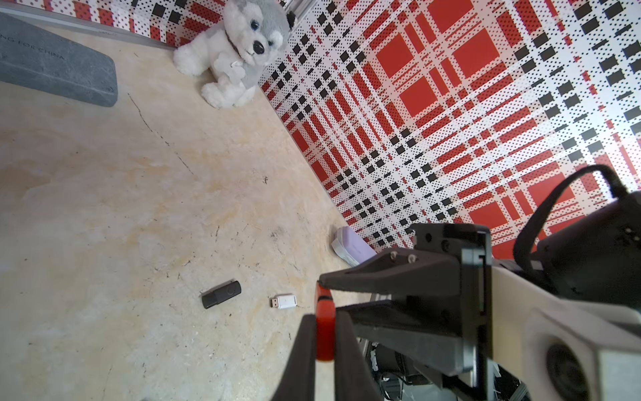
### Work out how far the point at x=177, y=100 is from the point at x=126, y=247. Measure in millimetres.
268

### Work out how far the point at x=464, y=235 is from the point at x=235, y=375. Measure in millimetres.
321

### Work out how far the point at x=364, y=151 is from the point at x=181, y=143. Measure in millimetres.
479

### Need depth of the point at x=464, y=235 from the camera. Measure in millimetres.
150

### I'd like to know which is nearer the camera: the point at x=364, y=151 or the point at x=177, y=100.
point at x=177, y=100

